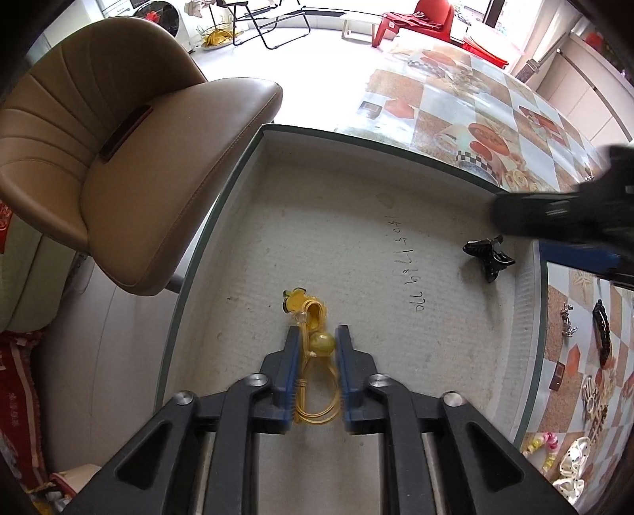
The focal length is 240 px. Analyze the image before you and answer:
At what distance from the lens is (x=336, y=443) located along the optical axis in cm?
11.7

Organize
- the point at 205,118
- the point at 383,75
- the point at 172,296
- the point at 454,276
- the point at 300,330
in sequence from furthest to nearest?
the point at 172,296, the point at 205,118, the point at 383,75, the point at 454,276, the point at 300,330

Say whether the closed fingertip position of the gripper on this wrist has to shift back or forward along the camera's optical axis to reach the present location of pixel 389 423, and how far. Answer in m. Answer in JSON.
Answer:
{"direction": "back", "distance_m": 0.072}

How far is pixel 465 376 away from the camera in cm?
12.7

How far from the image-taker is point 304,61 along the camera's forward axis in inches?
41.96

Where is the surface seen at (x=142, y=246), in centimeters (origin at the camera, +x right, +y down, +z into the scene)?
(-26.1, -3.6, 29.2)

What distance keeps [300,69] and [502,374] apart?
153.1 centimetres

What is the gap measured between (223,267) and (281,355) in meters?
0.07

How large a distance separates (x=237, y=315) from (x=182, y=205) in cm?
26.2

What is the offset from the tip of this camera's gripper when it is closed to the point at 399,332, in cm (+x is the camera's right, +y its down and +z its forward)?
(4.7, 0.1, 0.4)

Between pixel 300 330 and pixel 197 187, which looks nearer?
pixel 300 330

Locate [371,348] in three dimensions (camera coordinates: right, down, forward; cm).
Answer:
(2.9, 4.4, 13.2)

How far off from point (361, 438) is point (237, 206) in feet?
0.52

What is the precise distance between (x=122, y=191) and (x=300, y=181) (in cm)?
39.0

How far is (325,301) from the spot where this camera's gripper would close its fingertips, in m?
0.02

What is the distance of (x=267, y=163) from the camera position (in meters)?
0.16

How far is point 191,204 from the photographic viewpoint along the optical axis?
12.50 inches

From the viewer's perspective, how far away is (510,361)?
12.5 cm

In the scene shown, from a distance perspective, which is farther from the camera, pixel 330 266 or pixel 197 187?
pixel 197 187

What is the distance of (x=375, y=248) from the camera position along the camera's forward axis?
0.482 feet

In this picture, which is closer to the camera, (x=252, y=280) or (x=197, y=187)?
(x=252, y=280)

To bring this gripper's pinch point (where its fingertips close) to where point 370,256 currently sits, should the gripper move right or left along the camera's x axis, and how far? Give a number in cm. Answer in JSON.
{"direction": "right", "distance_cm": 3.1}

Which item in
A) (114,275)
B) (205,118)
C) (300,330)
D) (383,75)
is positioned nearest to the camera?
(300,330)

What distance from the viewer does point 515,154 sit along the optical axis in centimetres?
18.1

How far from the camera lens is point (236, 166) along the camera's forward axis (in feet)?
0.43

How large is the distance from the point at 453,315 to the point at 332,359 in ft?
0.27

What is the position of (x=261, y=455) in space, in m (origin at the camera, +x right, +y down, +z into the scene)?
(-0.035, 0.112, 0.115)
